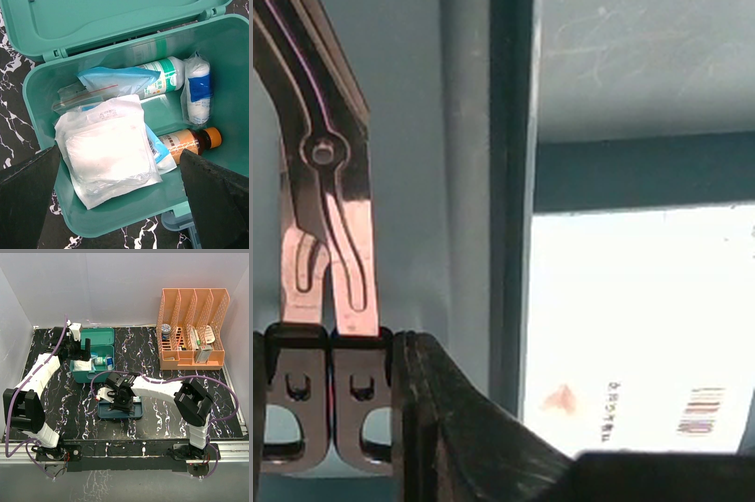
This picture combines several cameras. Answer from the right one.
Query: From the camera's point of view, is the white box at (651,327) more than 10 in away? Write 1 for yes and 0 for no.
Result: 0
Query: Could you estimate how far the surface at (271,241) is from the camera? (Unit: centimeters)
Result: 15.5 cm.
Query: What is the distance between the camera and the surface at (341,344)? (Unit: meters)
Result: 0.134 m.
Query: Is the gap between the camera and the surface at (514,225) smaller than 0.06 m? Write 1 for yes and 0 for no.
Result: 0
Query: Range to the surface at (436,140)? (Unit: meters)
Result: 0.147 m.
